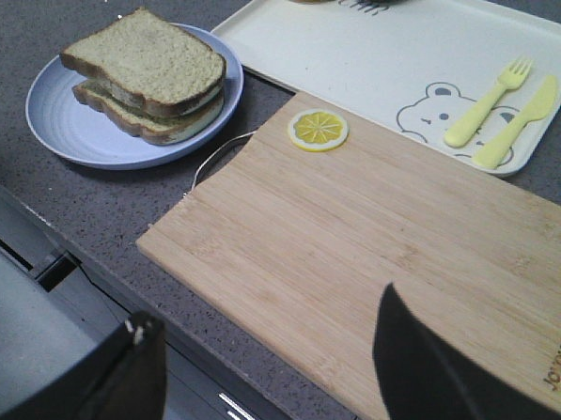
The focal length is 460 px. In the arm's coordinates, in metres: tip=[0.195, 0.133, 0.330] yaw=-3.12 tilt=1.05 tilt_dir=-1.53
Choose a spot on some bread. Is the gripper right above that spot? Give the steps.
Bread: pixel (154, 66)
Going straight down, the gripper lands: below the image
Gap right in the image ≈ -0.108 m
Gap up in the image ≈ 0.353 m
Image right, in the arm's axes = (cos(yaw), sin(yaw)) = (cos(-3.12), sin(-3.12)) = (-1.000, -0.022)
Image up, in the arm's axes = (-sin(yaw), cos(yaw)) = (0.022, -1.000)
Move = gap right · image right + gap up · image up = -0.108 · (-1.000, -0.022) + 0.353 · (0.022, -1.000) = (0.116, -0.351) m
Goal = tip + move = (0.195, 0.133) + (0.116, -0.351) = (0.311, -0.218) m
Distance to move = √(0.116² + (-0.351)²) = 0.370 m
Lined up (within 0.02 m)? 0.370 ≥ 0.02, so no
